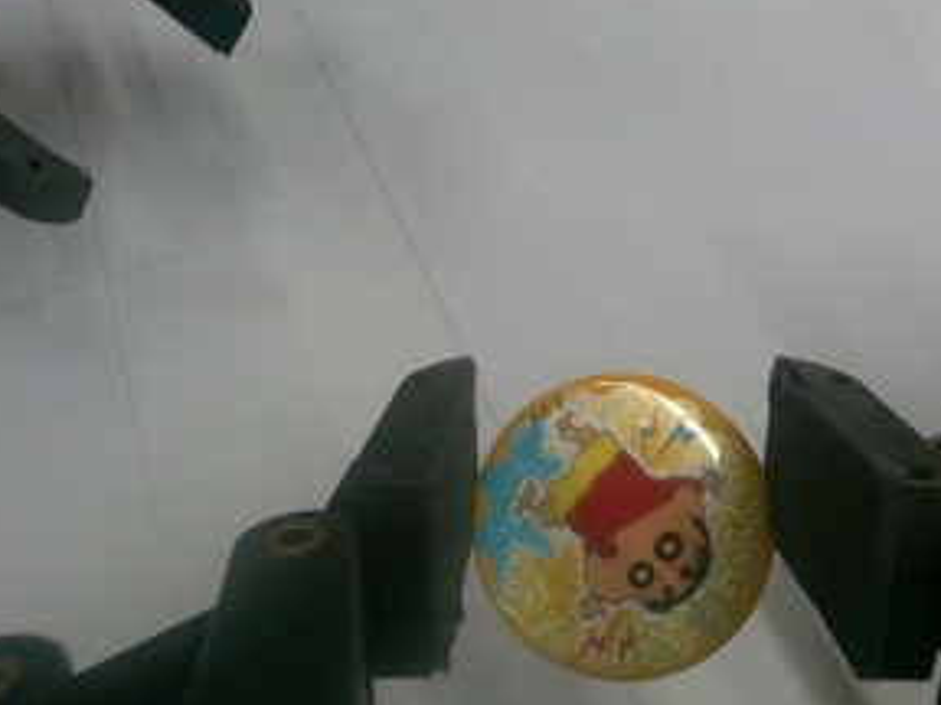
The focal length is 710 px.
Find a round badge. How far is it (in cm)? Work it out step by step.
Location: (622, 514)
Edges: (622, 376), (622, 680)
Size in pixels = 680 − 376 = 304 px
Physical size ≈ 3.5 cm
Depth = focal length × physical size / size in pixels = 710 × 3.5 / 304 = 8.2 cm
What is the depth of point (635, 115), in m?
0.268
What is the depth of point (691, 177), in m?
0.252
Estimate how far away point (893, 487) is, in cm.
6.6
